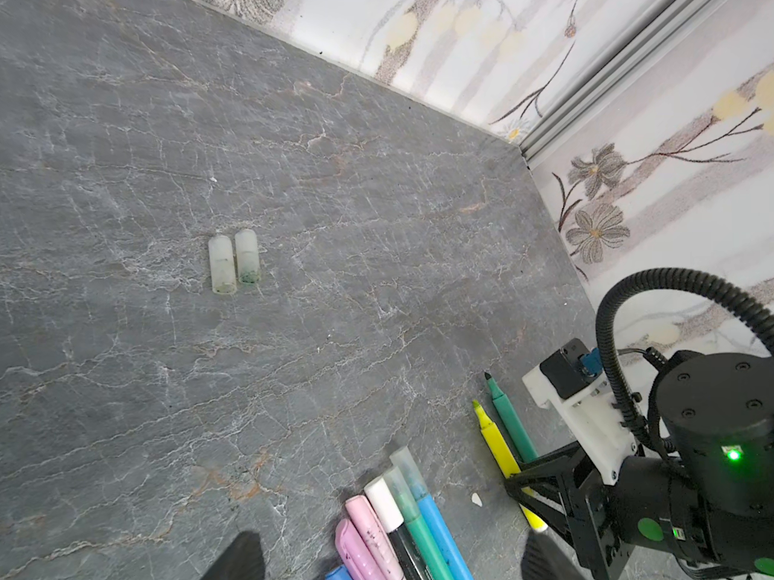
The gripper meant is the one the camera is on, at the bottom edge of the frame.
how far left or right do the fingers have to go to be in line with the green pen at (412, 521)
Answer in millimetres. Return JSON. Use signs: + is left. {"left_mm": -14}
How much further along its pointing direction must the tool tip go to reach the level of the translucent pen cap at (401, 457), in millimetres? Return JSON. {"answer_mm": 166}
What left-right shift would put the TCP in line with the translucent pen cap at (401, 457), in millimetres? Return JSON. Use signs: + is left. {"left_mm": -7}
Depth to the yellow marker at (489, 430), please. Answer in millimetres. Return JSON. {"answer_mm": 374}
